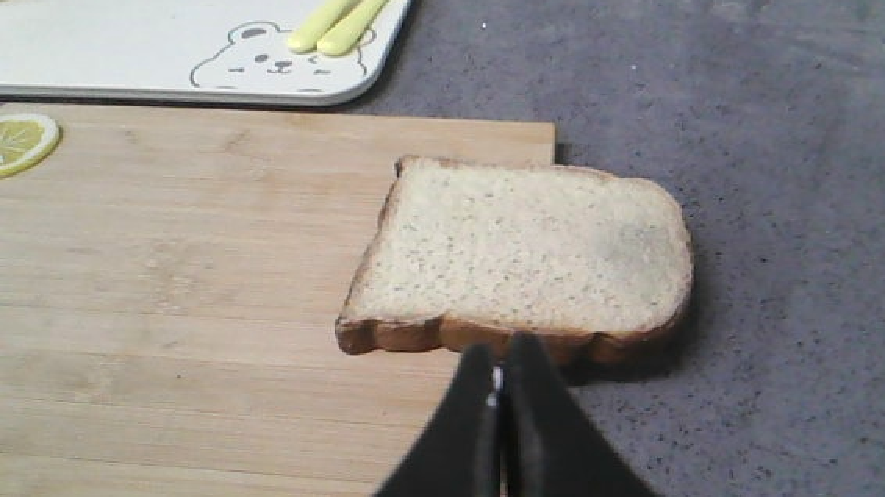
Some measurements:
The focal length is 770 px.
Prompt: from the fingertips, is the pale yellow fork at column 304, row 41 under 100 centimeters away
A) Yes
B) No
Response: A

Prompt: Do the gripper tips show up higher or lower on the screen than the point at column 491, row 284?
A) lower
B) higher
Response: A

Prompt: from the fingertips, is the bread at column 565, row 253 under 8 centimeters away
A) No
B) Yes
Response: A

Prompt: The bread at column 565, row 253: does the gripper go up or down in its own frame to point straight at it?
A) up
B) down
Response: B

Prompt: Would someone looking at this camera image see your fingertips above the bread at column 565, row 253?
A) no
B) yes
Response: A

